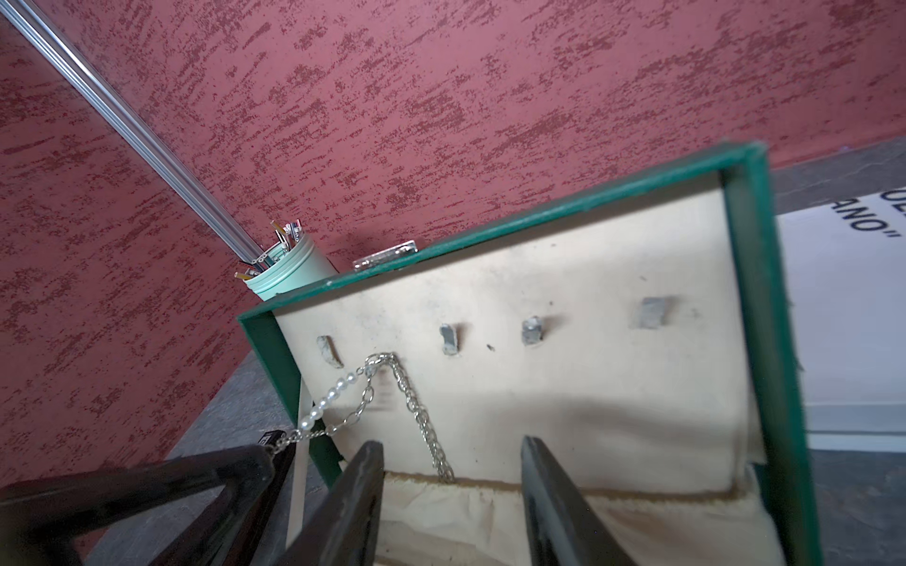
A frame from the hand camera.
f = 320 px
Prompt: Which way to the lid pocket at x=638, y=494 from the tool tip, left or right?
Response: right

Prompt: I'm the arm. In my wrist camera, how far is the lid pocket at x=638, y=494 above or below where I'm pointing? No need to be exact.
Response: down: 5 cm

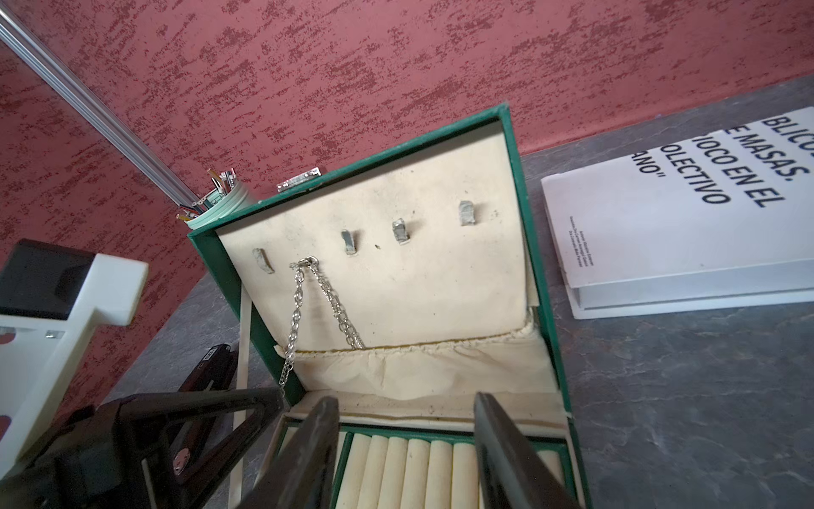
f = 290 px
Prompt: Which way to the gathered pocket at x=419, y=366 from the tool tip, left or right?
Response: right

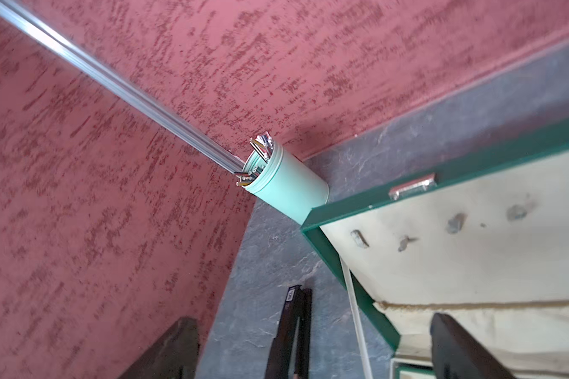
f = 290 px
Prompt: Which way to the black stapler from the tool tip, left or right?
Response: left

